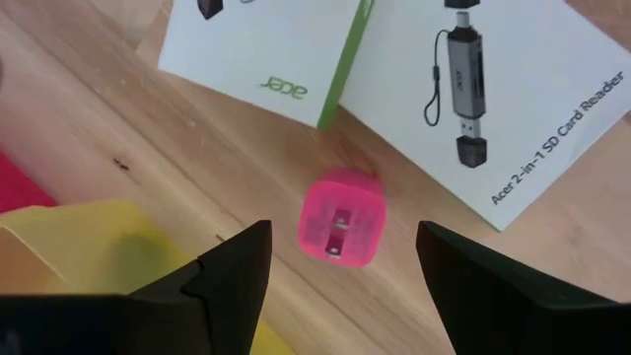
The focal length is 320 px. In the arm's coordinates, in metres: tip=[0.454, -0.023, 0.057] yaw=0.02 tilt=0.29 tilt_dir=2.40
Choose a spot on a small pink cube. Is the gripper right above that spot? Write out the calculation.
Small pink cube: pixel (340, 219)
Where the gripper would land: (353, 220)
Error right in the picture ~ -0.006 m
Error up in the picture ~ 0.001 m
Picture right, in the arm's axes = (cos(yaw), sin(yaw)) = (cos(0.02), sin(0.02)) = (1.000, 0.020)
Picture up, in the arm's axes = (-sin(yaw), cos(yaw)) = (-0.020, 1.000)
Move = error right * picture right + error up * picture up = -0.006 * (1.000, 0.020) + 0.001 * (-0.020, 1.000) = (-0.006, 0.001) m
Goal = tip + move = (0.454, -0.023) + (-0.006, 0.001) = (0.448, -0.022) m
Distance to move = sqrt((-0.006)**2 + 0.001**2) = 0.006 m
Lined up (within 0.02 m)? 0.006 < 0.02, so yes
